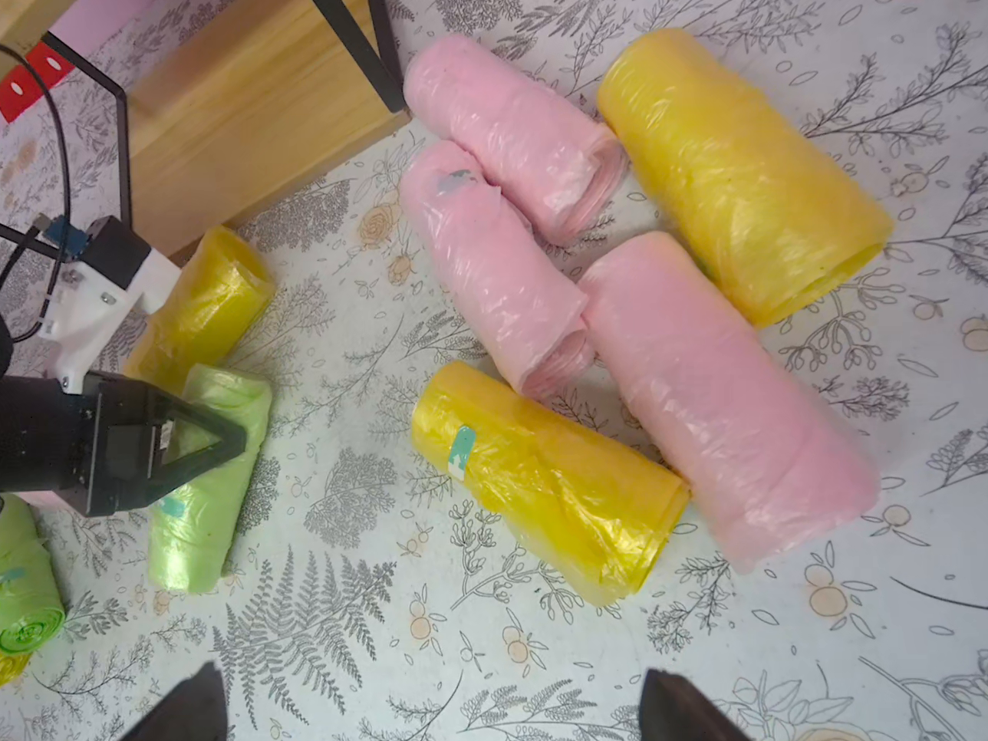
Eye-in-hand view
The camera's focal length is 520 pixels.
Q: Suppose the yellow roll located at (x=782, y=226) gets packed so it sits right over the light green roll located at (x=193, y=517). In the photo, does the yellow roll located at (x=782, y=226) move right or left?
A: Left.
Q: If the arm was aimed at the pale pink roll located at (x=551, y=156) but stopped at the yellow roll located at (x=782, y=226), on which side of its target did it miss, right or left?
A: Right.
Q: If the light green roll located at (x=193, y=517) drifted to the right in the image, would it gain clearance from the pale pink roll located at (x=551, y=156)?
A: No.
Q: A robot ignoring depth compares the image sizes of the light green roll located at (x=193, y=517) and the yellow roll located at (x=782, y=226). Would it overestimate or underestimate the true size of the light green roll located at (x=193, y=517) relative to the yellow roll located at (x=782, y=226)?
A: Underestimate.
